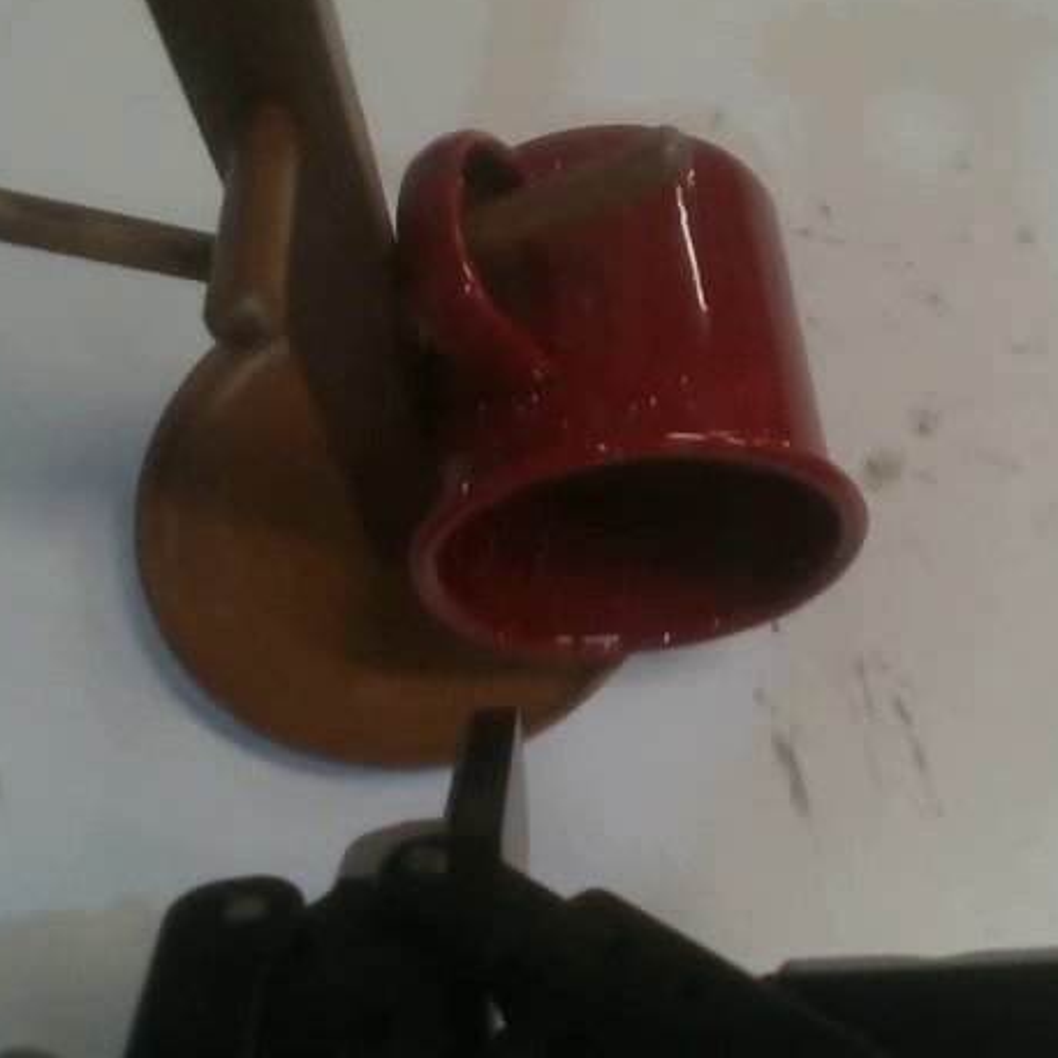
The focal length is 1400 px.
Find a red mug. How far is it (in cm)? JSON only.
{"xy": [642, 496], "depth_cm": 36.4}
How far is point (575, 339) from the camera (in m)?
0.282
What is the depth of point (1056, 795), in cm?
36.3
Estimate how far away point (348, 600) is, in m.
0.378
